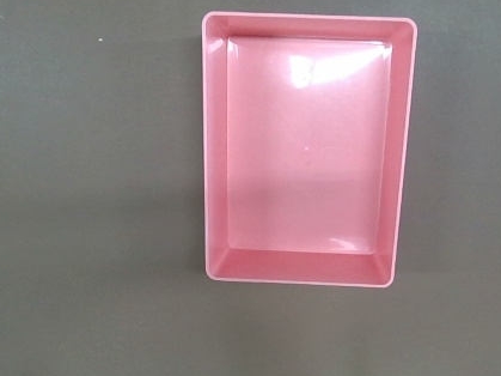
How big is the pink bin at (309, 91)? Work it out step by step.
Real size ≈ 32.6 cm
Edge pixels: (300, 283), (309, 15)
Size in the image = √((309 - 300)² + (283 - 15)²) = 268 px
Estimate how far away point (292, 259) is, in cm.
66.4
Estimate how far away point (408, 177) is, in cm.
65.2
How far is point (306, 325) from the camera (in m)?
0.721
